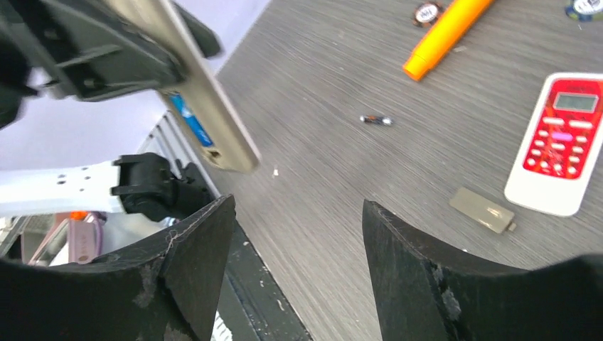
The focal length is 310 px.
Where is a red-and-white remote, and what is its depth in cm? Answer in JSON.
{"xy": [559, 148], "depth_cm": 26.9}
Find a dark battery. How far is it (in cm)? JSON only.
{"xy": [375, 120], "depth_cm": 39.9}
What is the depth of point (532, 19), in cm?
33.4
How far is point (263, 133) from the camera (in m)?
0.522
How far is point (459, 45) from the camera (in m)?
0.372
